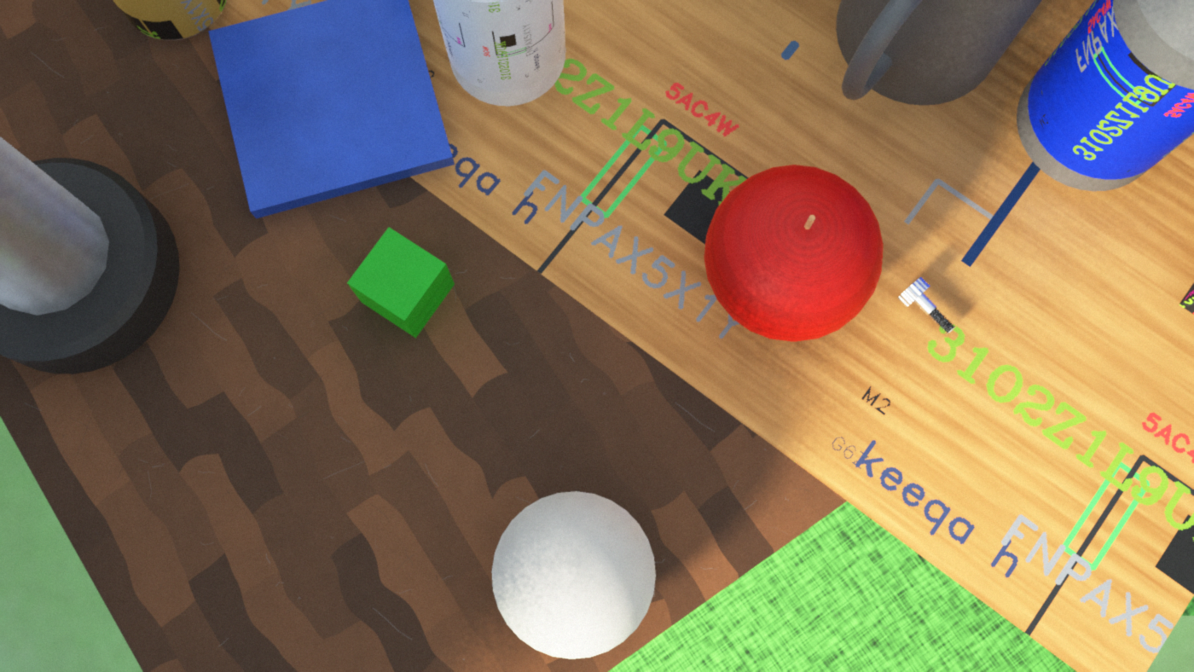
Query: Out of the block near (402, 282) and the ball near (573, 575), which one is the farther away?
Result: the block
Query: Out of the tile near (328, 101) and pixel (31, 172), which one is the farther away?
Result: the tile near (328, 101)
Query: Out of pixel (667, 320) and pixel (559, 533), which one is the farther away?
Result: pixel (667, 320)
Query: Depth of the bolt near (924, 303) from the viewer? In millimeters, please.
Result: about 508 mm
Query: Depth estimate for pixel (507, 276), please. In millimeters, please.
Result: about 521 mm
